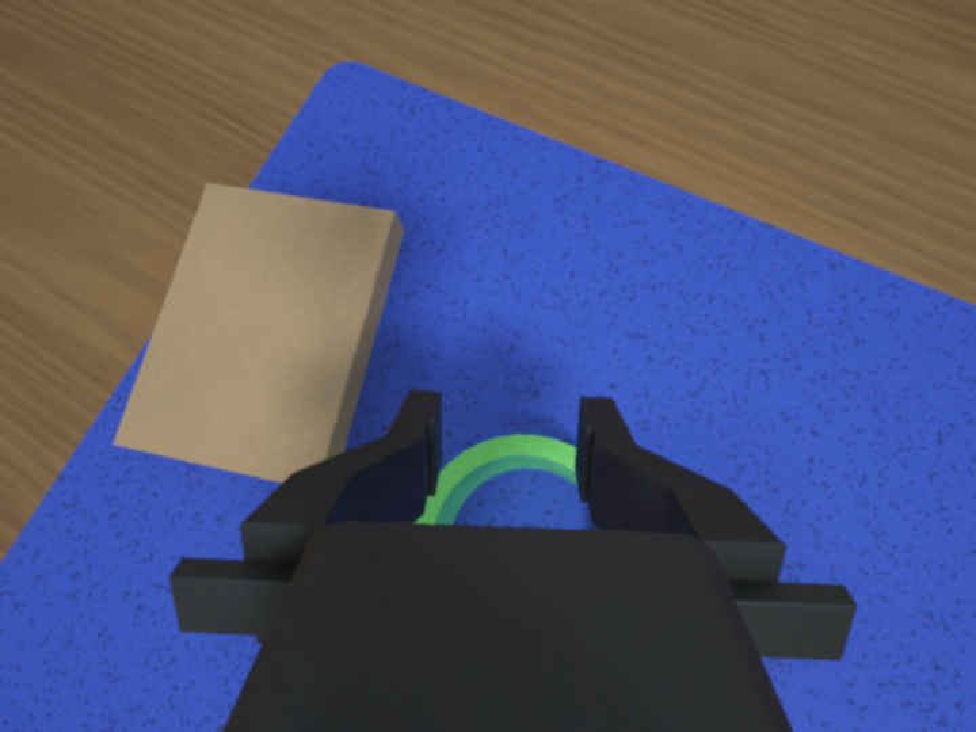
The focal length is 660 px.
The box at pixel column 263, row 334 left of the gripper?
yes
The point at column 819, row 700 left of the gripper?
no
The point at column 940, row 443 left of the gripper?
no
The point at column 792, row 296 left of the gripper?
no
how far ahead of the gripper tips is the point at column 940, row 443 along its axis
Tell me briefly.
To be level with the point at column 940, row 443, the gripper must still advance 127mm.
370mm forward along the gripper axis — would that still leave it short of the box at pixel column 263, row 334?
no
